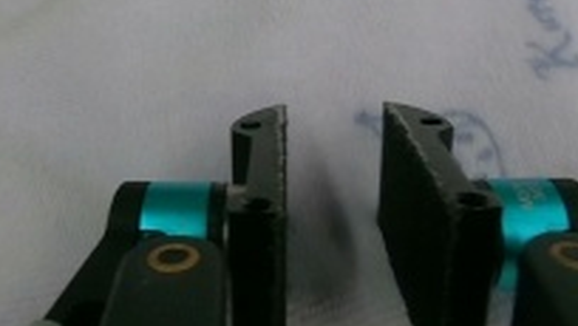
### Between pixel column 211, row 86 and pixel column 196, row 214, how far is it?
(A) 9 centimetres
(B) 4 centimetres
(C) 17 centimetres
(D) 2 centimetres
(A) 9 centimetres

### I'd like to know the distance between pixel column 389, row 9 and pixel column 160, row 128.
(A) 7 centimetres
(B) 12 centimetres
(A) 7 centimetres

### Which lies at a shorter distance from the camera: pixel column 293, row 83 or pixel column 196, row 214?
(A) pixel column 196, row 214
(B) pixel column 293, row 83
(A) pixel column 196, row 214

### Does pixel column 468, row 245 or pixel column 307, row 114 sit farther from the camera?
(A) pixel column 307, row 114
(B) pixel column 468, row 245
(A) pixel column 307, row 114

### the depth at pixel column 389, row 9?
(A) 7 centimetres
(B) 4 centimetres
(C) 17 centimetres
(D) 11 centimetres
(C) 17 centimetres

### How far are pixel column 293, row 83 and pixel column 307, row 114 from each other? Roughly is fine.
1 centimetre

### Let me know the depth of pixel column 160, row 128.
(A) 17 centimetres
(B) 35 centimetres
(A) 17 centimetres

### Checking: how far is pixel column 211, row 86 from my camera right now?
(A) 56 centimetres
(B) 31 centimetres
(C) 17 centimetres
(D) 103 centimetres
(C) 17 centimetres

